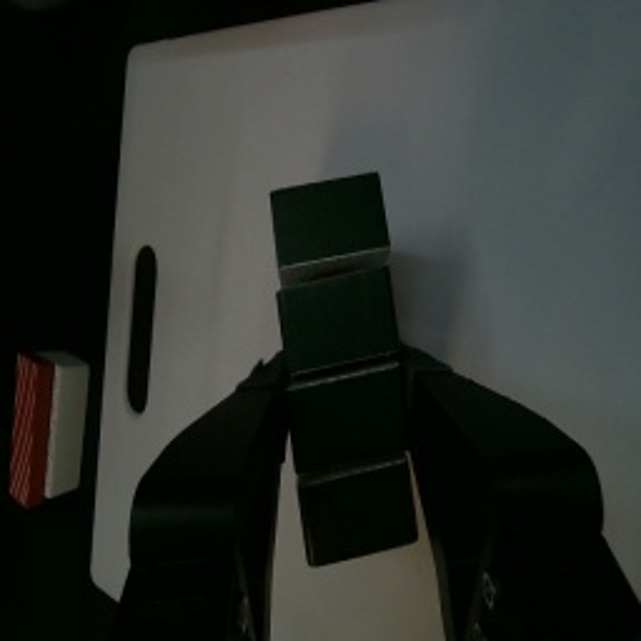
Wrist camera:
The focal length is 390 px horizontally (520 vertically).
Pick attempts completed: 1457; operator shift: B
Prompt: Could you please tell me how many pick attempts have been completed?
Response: 1457 pick attempts

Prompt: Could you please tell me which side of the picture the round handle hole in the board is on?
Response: The left, but it's a long slot.

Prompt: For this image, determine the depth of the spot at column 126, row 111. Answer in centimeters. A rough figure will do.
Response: 25 centimeters

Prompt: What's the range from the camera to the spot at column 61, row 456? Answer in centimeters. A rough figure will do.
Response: 25 centimeters

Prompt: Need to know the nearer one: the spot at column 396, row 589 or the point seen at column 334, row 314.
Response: the point seen at column 334, row 314

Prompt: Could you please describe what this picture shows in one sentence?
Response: In a dimly lit scene, a row of four dark green blocks sits between two black gripper jaws over a pale board with a handle slot, with a red and white object off to the left.

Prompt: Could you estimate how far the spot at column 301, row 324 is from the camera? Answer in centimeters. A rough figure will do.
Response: 11 centimeters

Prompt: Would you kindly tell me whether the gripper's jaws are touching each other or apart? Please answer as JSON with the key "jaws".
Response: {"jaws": "apart"}

